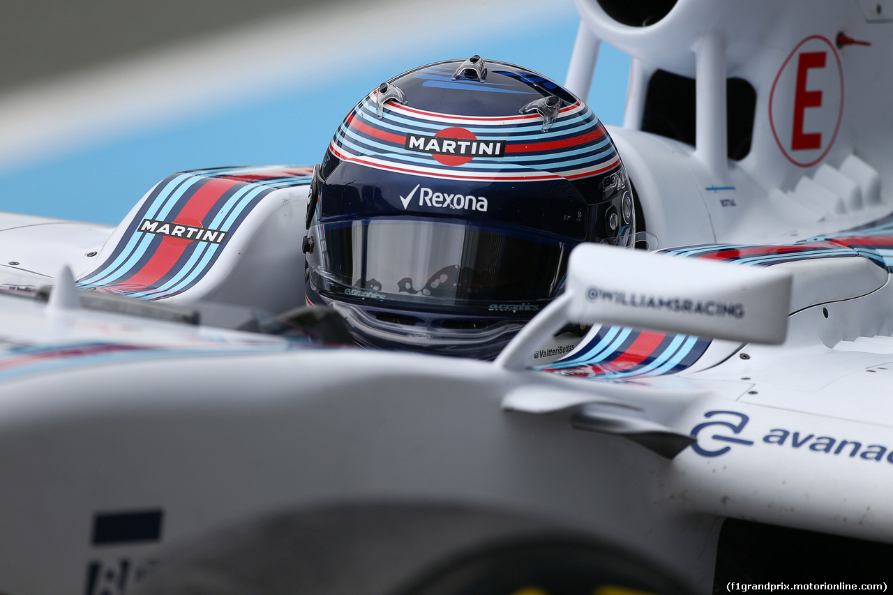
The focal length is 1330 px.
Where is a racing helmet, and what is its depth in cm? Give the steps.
Location: (458, 206)
Edges: (308, 299), (597, 120)
Size in the image = √((597 - 308)² + (299 - 120)²) = 340 px
Real size ≈ 29.5 cm
Depth = focal length × real size / size in the image = 1330 × 29.5 / 340 = 115.4 cm
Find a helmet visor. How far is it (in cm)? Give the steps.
Location: (437, 266)
Edges: (307, 254), (563, 273)
Size in the image = √((563 - 307)² + (273 - 254)²) = 257 px
Real size ≈ 21.7 cm
Depth = focal length × real size / size in the image = 1330 × 21.7 / 257 = 112.3 cm
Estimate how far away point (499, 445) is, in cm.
82.7
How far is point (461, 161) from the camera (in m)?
1.149
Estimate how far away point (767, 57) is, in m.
1.608
